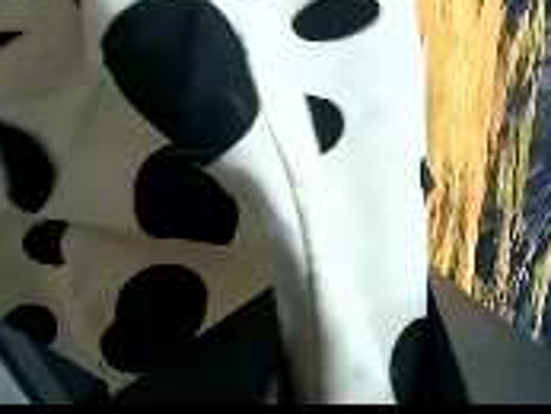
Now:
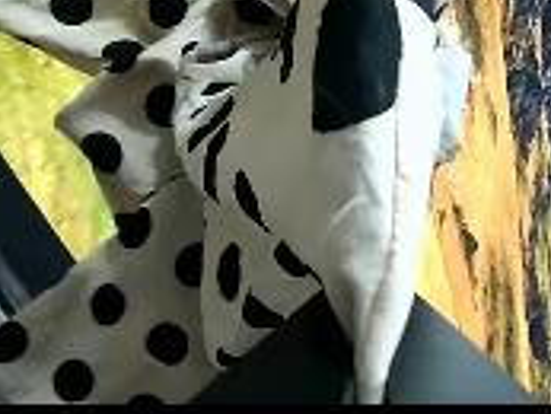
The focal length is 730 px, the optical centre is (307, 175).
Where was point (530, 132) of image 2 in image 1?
[523, 2]
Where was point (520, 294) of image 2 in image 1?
[475, 201]
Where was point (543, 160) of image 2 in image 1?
[532, 40]
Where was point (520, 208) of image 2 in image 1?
[494, 100]
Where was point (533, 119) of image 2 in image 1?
out of view
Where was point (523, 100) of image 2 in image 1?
out of view
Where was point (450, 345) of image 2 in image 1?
on the gripper
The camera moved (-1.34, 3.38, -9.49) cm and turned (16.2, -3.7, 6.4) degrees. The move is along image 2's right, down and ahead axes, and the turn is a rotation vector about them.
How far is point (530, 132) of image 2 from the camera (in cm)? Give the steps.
In image 1: (523, 2)
Lens distortion: small
Without the rotation = (523, 2) rotated by (-16.2, 3.7, -6.4) degrees = (559, 185)
Disparity in y = 185 - 132 = 53 px
Pixels from centre = 185 - 175 = 10 px
Depth = (focal length * move down - pixels from centre * move ahead) / disparity = (730 * 3.38 - 10 * (-9.49)) / 53 = (2467.4 - (-94.9)) / 53 = 2562.3 / 53 = 48.3 cm
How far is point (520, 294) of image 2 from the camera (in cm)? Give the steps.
In image 1: (475, 201)
Lens distortion: small
Without the rotation = (475, 201) rotated by (-16.2, 3.7, -6.4) degrees = (549, 394)
Disparity in y = 394 - 294 = 100 px
Pixels from centre = 394 - 175 = 219 px
Depth = (focal length * move down - pixels from centre * move ahead) / disparity = (730 * 3.38 - 219 * (-9.49)) / 100 = (2467.4 - (-2078.31)) / 100 = 4545.71 / 100 = 45.5 cm
